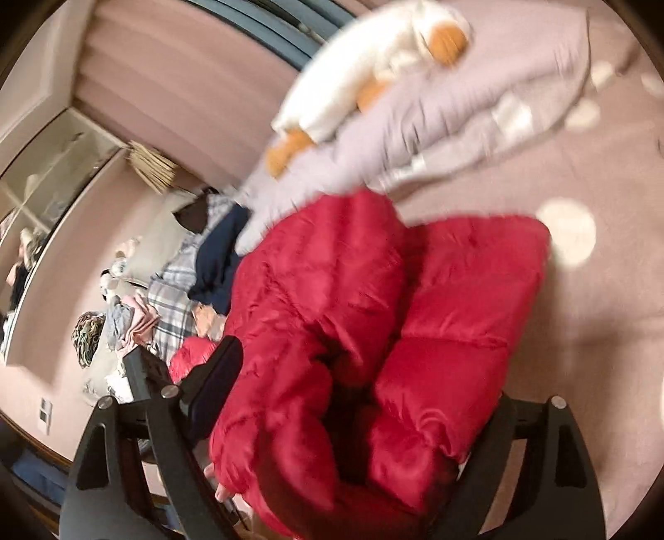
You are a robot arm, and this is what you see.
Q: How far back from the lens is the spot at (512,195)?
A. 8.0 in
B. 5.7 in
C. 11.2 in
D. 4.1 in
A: A
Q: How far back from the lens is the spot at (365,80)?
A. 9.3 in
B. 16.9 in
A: B
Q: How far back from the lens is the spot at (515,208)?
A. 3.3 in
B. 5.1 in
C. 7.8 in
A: C
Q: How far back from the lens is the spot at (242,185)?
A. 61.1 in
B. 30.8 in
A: A
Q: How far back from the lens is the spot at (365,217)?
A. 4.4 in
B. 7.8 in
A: B
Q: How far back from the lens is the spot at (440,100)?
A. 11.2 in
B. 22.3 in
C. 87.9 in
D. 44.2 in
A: A
